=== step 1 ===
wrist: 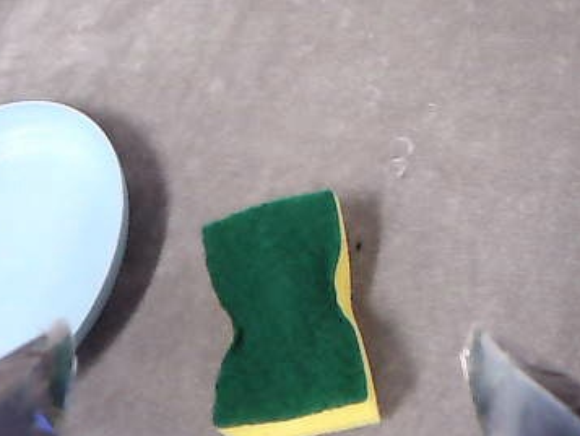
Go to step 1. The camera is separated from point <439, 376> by 30.9 cm.
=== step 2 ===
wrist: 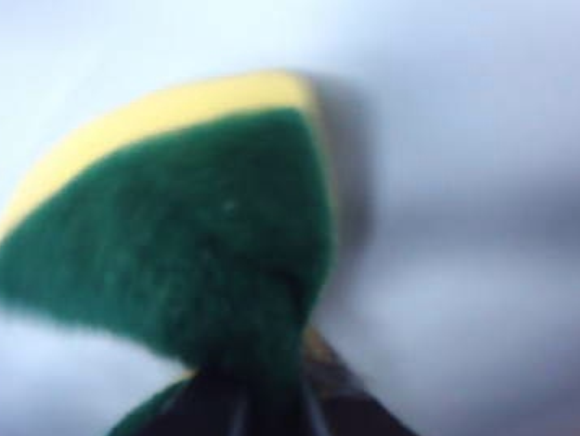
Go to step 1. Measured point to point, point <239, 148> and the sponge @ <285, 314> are 12.7 cm apart.
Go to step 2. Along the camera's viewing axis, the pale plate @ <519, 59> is 17.8 cm out.
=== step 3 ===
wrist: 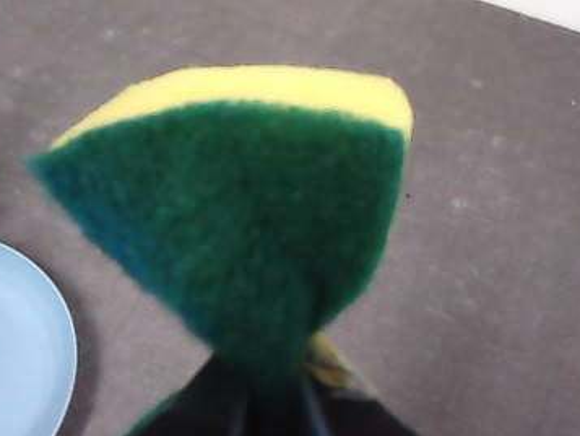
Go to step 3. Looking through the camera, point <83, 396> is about 43.7 cm away.
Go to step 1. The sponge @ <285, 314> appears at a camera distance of 30.8 cm.
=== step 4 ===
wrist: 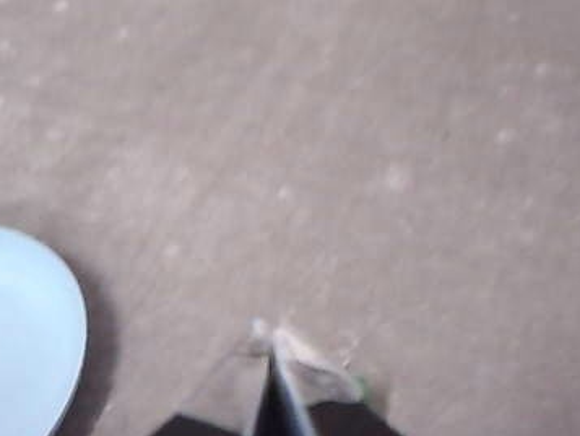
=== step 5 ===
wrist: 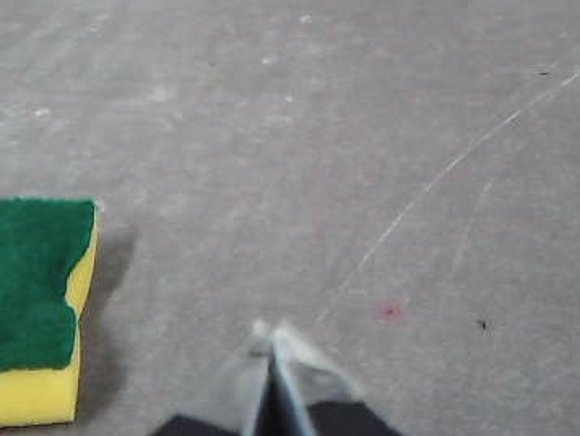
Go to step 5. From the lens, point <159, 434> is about 9.1 cm away.
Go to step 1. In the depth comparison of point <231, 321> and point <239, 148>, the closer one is point <231, 321>.
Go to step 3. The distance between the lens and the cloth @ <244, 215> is 10.3 cm.
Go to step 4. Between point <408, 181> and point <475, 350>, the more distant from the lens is point <408, 181>.
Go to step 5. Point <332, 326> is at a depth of 30.0 cm.
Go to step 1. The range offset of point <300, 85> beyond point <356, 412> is 11.5 cm.
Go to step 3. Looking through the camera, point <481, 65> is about 68.6 cm away.
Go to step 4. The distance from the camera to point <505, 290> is 42.7 cm.
